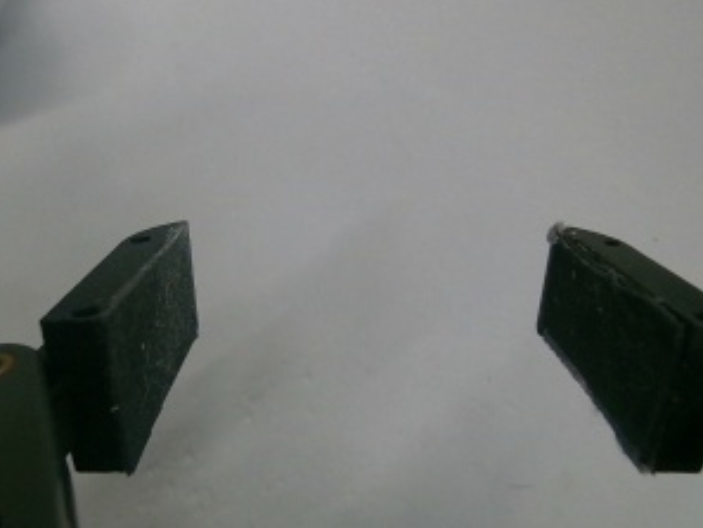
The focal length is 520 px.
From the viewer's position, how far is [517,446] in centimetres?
15.1

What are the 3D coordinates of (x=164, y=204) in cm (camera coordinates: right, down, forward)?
(-5.8, -1.8, 15.7)

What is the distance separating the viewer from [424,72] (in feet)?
0.70

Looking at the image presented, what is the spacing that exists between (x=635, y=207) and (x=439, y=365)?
0.384ft

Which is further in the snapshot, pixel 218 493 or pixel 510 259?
pixel 510 259

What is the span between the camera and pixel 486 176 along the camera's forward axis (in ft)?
0.65

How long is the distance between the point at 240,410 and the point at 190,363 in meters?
0.02

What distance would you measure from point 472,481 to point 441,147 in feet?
0.39

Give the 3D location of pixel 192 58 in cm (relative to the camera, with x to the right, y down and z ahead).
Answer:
(-5.8, -7.5, 18.6)

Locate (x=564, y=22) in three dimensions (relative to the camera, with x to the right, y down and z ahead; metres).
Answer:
(0.103, -0.117, 0.253)

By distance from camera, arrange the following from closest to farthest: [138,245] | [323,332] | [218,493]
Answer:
[138,245] → [218,493] → [323,332]

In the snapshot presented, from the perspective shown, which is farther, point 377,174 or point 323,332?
point 377,174

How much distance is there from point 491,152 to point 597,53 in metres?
0.10

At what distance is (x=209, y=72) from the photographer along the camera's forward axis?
0.18m

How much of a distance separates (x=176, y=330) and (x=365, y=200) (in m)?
0.09

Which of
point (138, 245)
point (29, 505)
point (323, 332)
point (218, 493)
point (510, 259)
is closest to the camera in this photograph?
point (29, 505)

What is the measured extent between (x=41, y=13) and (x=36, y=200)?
0.255 feet

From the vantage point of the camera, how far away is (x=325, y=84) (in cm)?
19.6

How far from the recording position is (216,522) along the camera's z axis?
4.84 inches

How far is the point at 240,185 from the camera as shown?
6.57 inches

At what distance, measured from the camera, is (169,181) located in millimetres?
161

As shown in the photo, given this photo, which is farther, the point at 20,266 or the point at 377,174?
the point at 377,174

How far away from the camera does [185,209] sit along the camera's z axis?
0.519ft
